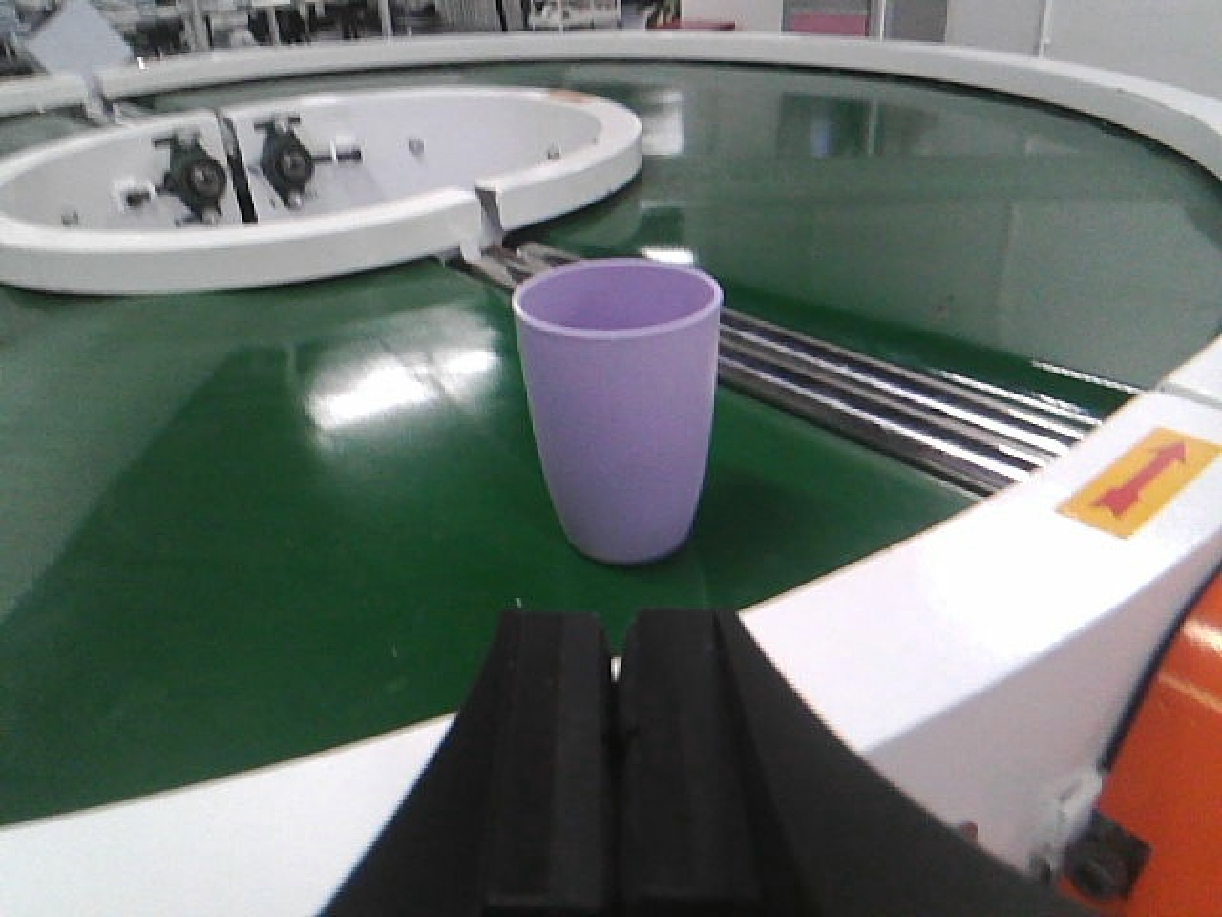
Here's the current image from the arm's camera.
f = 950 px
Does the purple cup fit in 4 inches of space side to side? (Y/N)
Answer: Y
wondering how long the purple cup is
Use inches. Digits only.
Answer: 4.8
